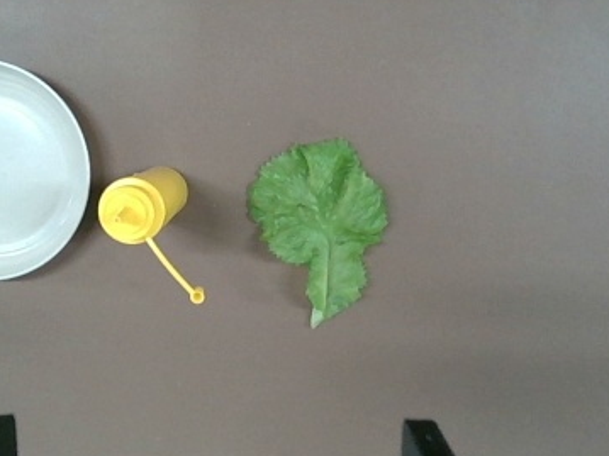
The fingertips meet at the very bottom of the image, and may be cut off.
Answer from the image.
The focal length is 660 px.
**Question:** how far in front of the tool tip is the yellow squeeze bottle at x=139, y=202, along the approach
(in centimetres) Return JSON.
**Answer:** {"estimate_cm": 29.3}

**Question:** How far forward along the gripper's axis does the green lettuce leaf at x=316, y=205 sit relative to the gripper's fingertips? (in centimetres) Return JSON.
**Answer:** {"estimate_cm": 42.5}

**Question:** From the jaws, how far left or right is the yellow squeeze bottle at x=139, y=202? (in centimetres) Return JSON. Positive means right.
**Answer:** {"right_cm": -6.8}

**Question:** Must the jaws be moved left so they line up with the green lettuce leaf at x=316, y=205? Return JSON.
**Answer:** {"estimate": false}

